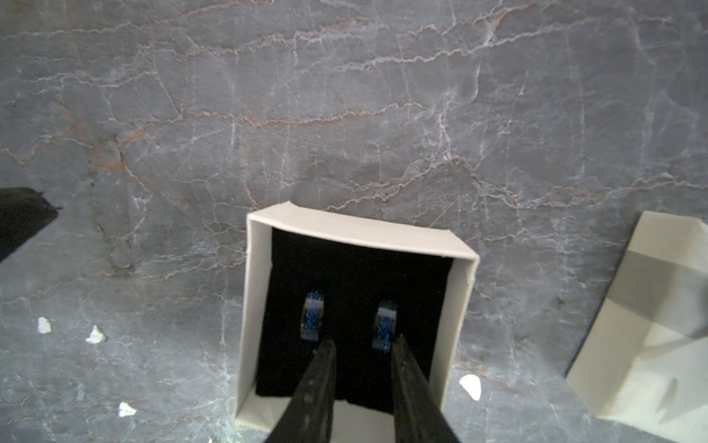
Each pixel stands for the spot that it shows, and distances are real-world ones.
[INFO] spatial distance the spot at column 470, row 126 to the spot at column 143, row 388: 197 mm.
[INFO] nearer to lens (the spot at column 470, row 126 / the spot at column 143, row 388): The spot at column 470, row 126.
[INFO] the spot at column 95, row 46 z distance from camera: 111 mm.
[INFO] the spot at column 505, row 253 depth estimate: 106 mm.
[INFO] straight-line distance the spot at column 505, row 253 to the spot at column 92, row 57: 198 mm.
